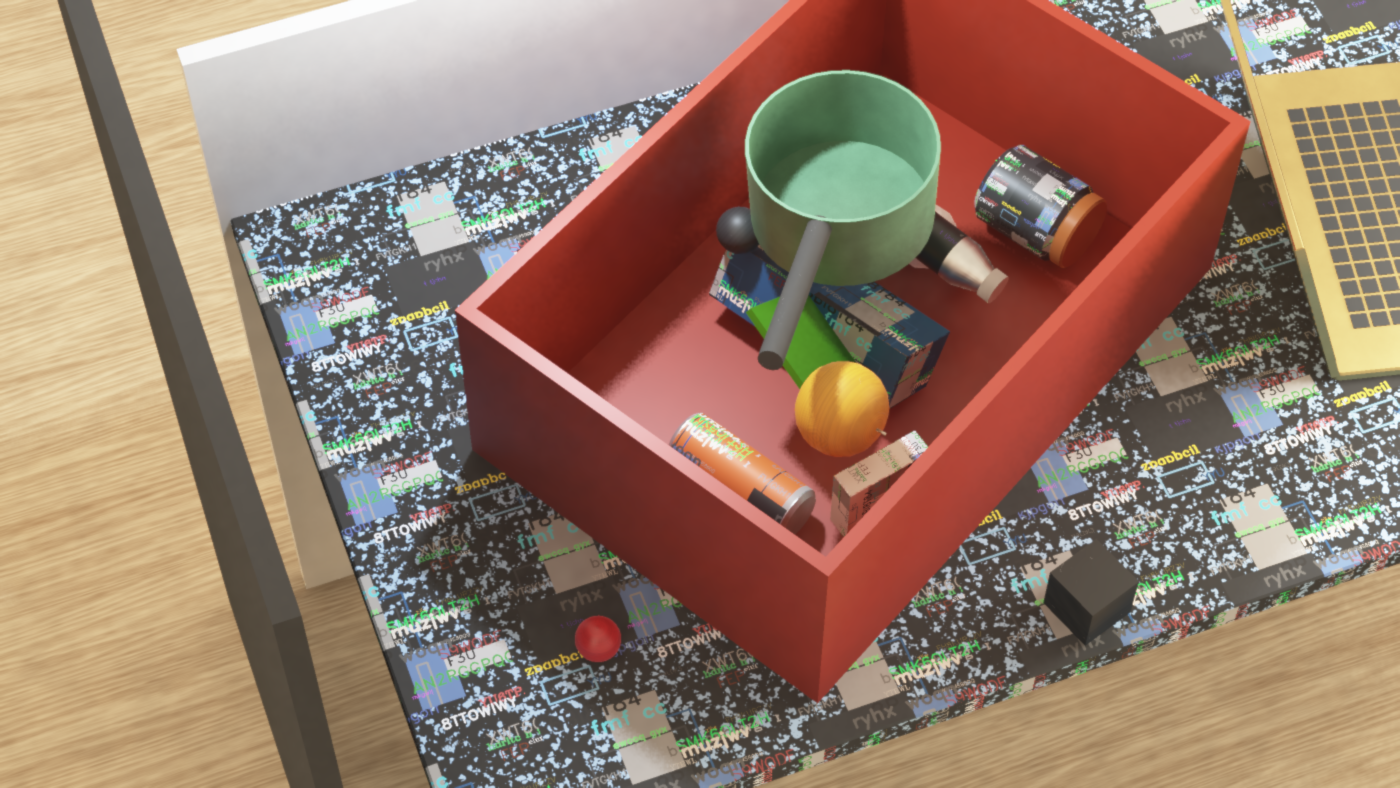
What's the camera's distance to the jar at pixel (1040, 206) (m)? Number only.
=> 2.56
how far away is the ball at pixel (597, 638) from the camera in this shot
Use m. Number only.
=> 2.36
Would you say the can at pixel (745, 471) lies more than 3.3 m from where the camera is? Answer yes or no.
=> no
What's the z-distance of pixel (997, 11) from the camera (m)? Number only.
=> 2.55
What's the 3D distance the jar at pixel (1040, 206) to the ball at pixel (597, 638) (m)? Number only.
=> 0.59
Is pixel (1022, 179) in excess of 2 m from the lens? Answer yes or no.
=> yes
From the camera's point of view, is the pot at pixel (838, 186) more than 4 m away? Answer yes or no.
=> no
